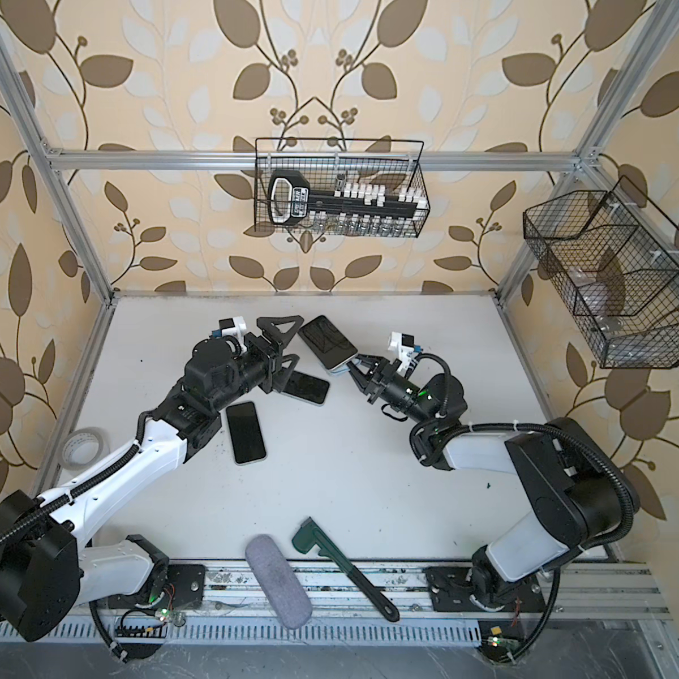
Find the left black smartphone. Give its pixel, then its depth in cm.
(247, 437), 93.1 cm
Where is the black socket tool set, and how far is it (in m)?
(348, 208), 0.850 m
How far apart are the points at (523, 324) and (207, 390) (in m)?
1.018
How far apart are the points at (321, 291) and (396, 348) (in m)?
0.502
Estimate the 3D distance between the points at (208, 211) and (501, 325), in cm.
84.8
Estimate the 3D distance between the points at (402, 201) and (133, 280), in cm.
79.6
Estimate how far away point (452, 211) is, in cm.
105.0
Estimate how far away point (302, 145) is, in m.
0.922
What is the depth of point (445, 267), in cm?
118.1
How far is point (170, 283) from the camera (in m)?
1.243
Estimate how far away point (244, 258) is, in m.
1.170
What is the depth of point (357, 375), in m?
0.774
